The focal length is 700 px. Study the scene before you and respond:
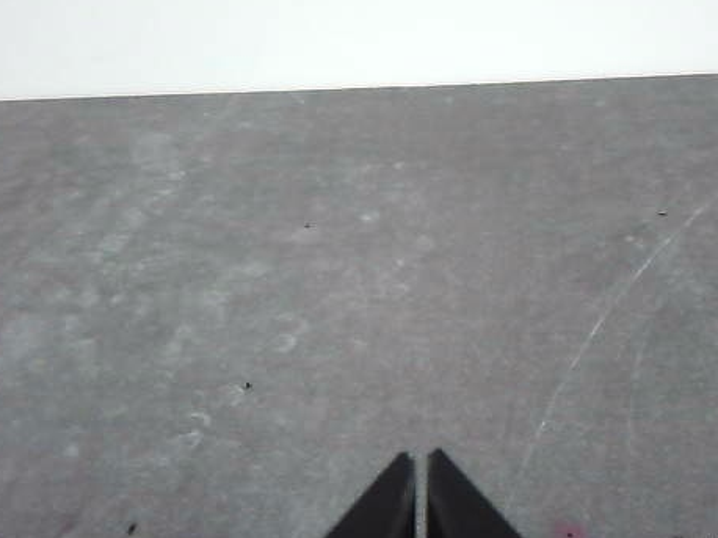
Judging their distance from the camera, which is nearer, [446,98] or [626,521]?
[626,521]

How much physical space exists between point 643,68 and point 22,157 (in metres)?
0.554

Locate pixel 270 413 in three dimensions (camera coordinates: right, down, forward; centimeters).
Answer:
(-3.9, 6.3, 31.1)

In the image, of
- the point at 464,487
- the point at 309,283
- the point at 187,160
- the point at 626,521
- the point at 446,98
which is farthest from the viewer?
the point at 446,98

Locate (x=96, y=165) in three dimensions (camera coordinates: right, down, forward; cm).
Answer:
(-20.4, -8.0, 57.9)

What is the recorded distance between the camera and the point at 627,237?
0.417 m

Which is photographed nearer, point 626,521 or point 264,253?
point 626,521

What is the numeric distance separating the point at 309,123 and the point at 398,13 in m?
0.137

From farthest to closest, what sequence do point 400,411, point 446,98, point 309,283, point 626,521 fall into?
point 446,98
point 309,283
point 400,411
point 626,521

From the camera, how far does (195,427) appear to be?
0.309 m

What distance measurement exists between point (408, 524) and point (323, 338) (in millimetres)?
257

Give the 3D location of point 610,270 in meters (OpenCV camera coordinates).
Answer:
(0.141, 0.001, 0.387)

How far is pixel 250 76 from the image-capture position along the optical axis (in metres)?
0.704

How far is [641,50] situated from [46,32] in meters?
0.557

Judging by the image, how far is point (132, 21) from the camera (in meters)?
0.687

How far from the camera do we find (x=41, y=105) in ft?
2.352

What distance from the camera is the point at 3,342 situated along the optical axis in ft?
1.236

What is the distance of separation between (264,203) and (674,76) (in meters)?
0.429

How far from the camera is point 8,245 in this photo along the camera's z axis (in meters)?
0.471

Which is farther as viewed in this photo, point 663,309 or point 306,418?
point 663,309

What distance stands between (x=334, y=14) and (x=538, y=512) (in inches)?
20.99

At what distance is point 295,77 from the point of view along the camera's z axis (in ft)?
2.297

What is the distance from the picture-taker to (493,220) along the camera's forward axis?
1.479 ft
